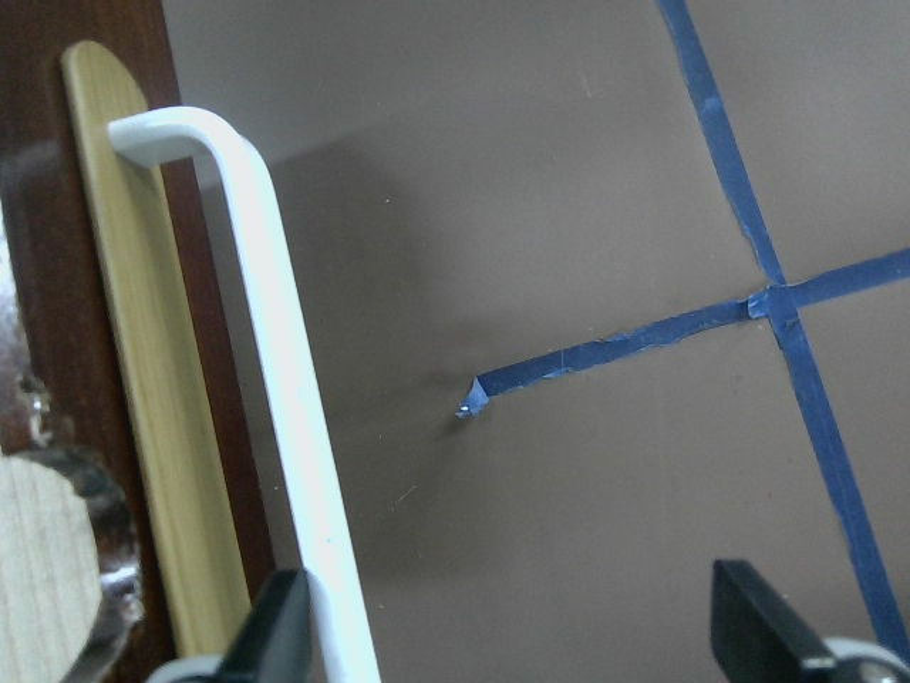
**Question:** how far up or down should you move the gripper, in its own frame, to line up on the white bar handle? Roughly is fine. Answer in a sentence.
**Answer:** In the tool frame, the up-or-down offset from the tool line to the white bar handle is 11 centimetres up.

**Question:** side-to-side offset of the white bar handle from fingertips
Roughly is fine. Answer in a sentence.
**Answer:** In the left-right direction, the white bar handle is displaced from the claw by 8 centimetres to the left.

